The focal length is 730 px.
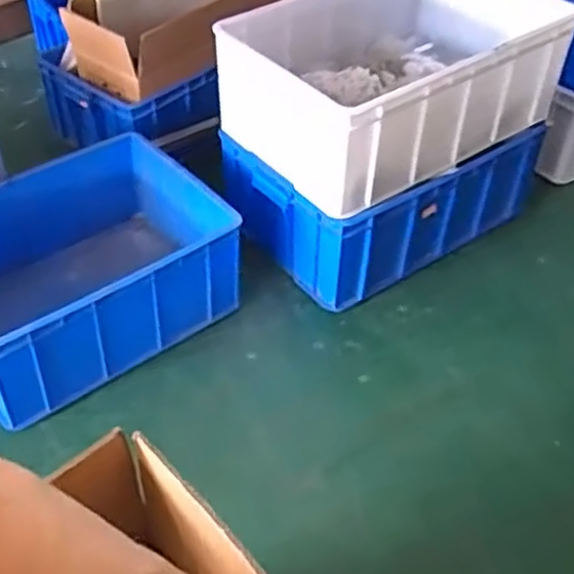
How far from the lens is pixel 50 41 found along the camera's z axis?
2.082 m

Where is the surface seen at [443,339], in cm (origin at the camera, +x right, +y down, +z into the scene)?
(29.4, 9.6, 149.8)

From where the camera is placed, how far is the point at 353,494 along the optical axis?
124.6cm

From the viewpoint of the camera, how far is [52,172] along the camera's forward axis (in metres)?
1.460

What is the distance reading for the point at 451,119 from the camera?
136.0 centimetres

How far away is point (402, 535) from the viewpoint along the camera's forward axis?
120.1 centimetres

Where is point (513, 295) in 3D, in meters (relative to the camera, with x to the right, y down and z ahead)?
(0.447, 0.011, 1.571)

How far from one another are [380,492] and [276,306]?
41.5cm

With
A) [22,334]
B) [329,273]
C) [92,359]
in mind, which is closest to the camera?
[22,334]

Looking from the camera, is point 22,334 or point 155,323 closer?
point 22,334

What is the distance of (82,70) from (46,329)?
0.821 meters

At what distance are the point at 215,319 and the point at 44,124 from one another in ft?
3.151

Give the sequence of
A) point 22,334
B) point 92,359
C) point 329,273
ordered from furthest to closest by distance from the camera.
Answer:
point 329,273 > point 92,359 > point 22,334

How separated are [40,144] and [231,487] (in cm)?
127.8

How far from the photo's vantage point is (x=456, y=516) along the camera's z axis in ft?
4.063

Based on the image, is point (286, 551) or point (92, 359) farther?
point (92, 359)

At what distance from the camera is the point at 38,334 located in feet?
3.835

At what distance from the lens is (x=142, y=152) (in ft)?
5.037

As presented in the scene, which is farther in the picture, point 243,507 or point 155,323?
point 155,323

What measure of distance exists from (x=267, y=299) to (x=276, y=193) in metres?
0.221

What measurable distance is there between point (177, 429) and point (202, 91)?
0.909 metres

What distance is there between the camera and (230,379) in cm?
136.7

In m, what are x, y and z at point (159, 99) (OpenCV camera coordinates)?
(-0.306, -0.449, 1.692)
